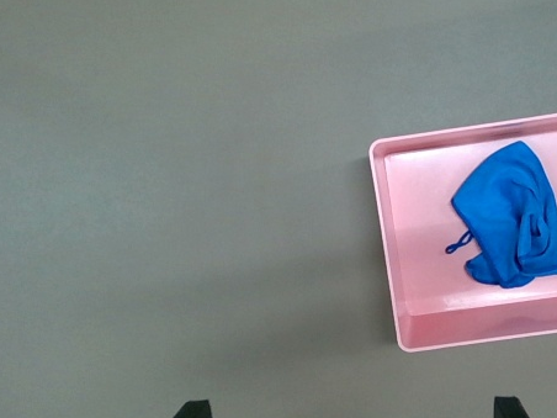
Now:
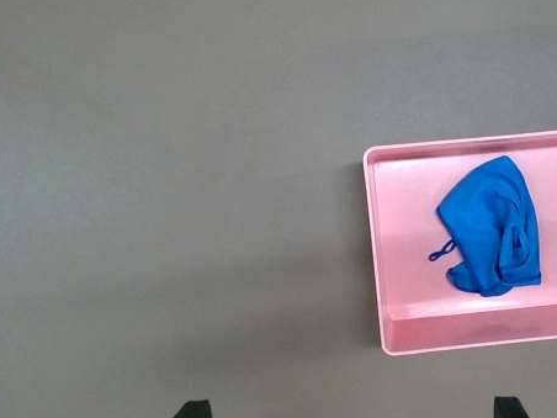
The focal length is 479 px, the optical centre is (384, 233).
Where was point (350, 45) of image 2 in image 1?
[354, 36]
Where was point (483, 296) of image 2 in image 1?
[504, 288]
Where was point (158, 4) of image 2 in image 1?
[162, 10]
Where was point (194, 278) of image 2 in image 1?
[211, 280]
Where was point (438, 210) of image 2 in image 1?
[452, 201]
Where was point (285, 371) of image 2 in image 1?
[305, 370]
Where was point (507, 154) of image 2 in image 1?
[522, 139]
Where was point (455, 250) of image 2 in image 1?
[472, 242]
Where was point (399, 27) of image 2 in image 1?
[403, 15]
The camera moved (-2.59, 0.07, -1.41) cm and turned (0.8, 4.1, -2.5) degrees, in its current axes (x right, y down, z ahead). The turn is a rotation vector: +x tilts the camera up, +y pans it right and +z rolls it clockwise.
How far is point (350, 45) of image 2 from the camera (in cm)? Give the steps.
Same point in image 1: (354, 36)
Lens distortion: small
Without the rotation = (354, 36) rotated by (-0.8, -4.1, 2.5) degrees = (328, 41)
Shift in x = 328 - 350 = -22 px
Pixels from centre = 328 - 384 = -56 px
Depth = (focal length * move right - pixels from centre * move ahead) / shift = (479 * (-2.59) - (-56) * (-1.41)) / (-22) = (-1240.61 - 78.96) / (-22) = -1319.57 / (-22) = 60.0 cm
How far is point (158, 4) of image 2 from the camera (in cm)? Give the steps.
Same point in image 1: (162, 10)
Lens distortion: small
Without the rotation = (162, 10) rotated by (-0.8, -4.1, 2.5) degrees = (131, 0)
Shift in x = 131 - 158 = -27 px
Pixels from centre = 131 - 384 = -253 px
Depth = (focal length * move right - pixels from centre * move ahead) / shift = (479 * (-2.59) - (-253) * (-1.41)) / (-27) = (-1240.61 - 356.73) / (-27) = -1597.34 / (-27) = 59.2 cm
